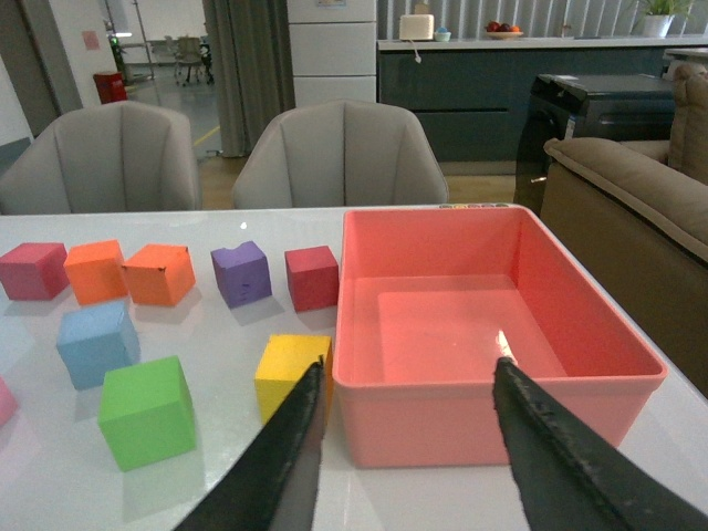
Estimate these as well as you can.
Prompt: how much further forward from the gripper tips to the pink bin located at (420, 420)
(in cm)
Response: That'd be 15.4 cm.

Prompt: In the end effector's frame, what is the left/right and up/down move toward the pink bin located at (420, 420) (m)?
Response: Aligning the claw with the pink bin located at (420, 420) in the end effector's frame takes 0.041 m right and 0.194 m down.

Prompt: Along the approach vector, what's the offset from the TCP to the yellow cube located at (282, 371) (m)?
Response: About 0.212 m, forward only.

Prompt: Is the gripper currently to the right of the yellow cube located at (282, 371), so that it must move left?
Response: yes

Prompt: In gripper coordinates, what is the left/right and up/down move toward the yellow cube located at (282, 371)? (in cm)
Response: The gripper should go 7.2 cm left and 19.8 cm down.

